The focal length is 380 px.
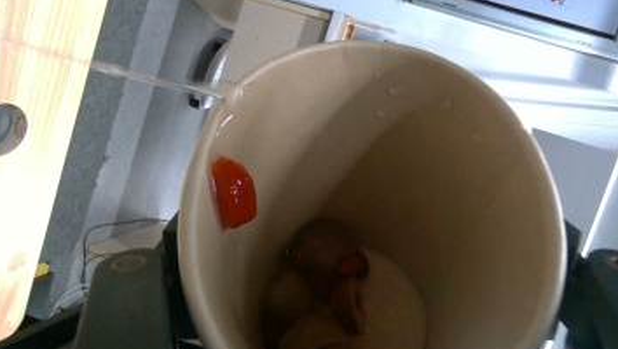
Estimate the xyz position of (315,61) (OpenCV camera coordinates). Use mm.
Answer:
(2, -28, 93)

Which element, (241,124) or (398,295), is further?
(398,295)

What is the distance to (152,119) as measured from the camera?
5.527 ft

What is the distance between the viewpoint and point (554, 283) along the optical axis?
6.6cm

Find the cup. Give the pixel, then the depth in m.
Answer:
[440, 157], 0.109 m

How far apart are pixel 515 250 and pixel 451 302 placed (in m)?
0.039

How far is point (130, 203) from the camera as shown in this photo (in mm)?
1732

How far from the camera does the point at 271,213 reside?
126 millimetres

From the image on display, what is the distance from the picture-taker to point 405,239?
0.477ft

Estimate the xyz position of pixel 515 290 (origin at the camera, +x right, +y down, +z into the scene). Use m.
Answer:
(0.042, 0.024, 0.076)

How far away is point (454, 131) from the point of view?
3.86 inches

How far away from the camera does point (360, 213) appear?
0.503ft

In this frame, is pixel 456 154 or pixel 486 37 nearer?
pixel 456 154

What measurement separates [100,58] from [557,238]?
4.832 ft

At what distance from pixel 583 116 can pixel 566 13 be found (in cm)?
51.6

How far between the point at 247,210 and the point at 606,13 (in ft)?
5.460

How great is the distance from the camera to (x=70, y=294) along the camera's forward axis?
154.4 cm

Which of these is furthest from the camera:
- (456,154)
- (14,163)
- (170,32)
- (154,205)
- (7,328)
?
(154,205)
